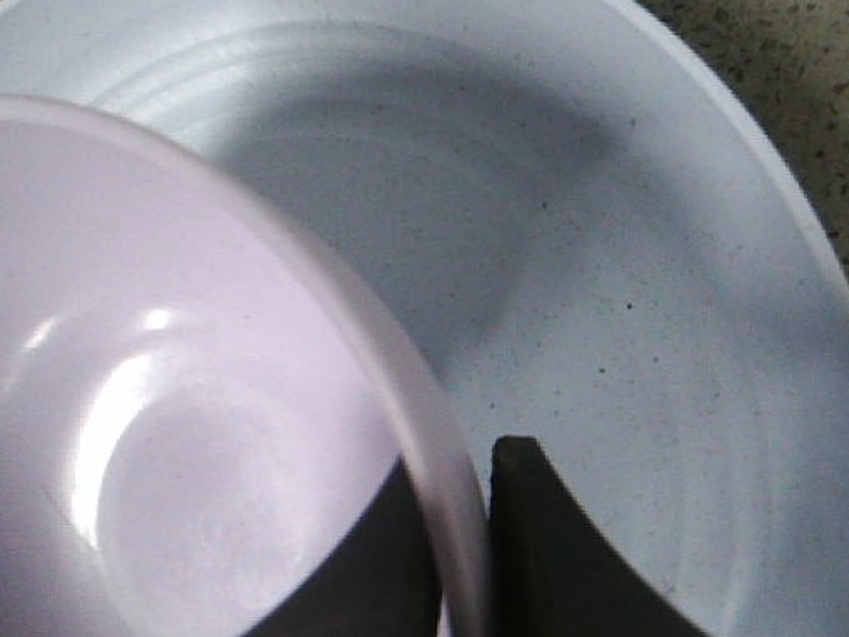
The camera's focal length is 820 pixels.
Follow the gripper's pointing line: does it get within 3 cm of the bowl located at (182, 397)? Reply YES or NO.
NO

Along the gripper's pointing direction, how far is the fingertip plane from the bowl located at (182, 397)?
3.5 cm

